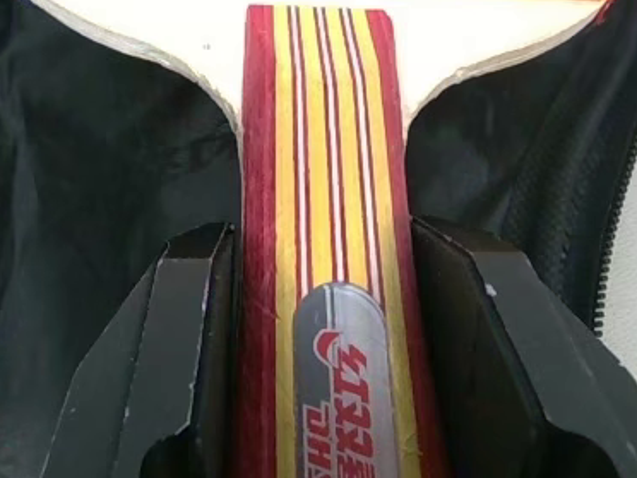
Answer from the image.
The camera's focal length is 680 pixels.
### Measure how far point (439,345) and point (303,144) are from each other. (in mm)
32

### Depth of point (439,345) from the viewer, in mm?
85

### Is point (303,144) farther from the camera than point (33,105), or is it the other way around?
point (33,105)

